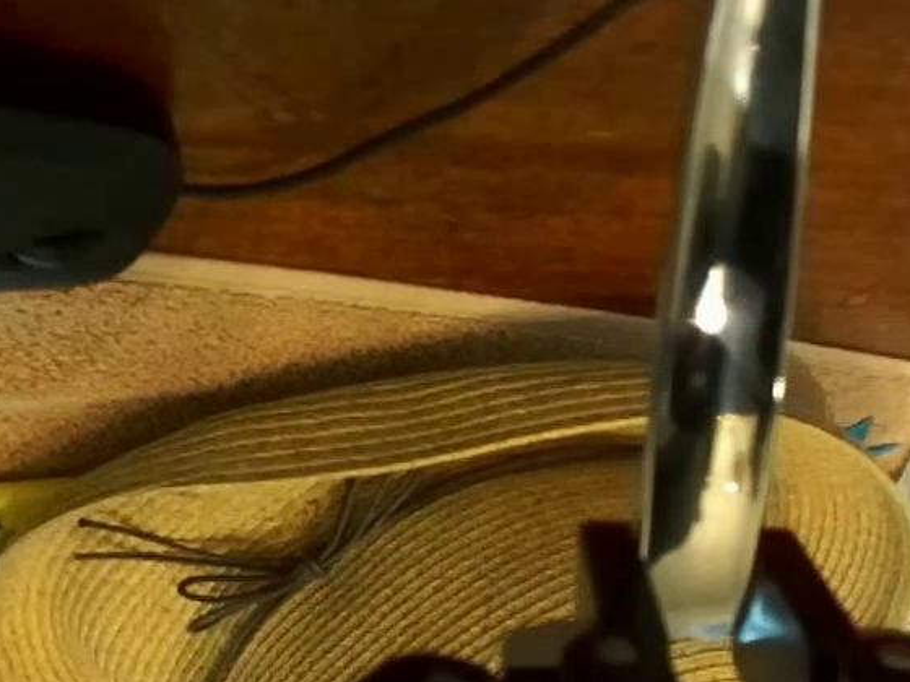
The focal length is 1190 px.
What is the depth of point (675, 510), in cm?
15.9
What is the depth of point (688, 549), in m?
0.161
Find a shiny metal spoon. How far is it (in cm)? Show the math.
Position in the image: (736, 242)
Edges: (674, 251), (795, 266)
Apparent size = sqrt((795 - 674)**2 + (266 - 251)**2) = 122 px
Real size ~ 1.5 cm
Distance from the camera = focal length * real size / apparent size = 1190 * 1.5 / 122 = 14.6 cm
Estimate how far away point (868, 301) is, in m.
0.358
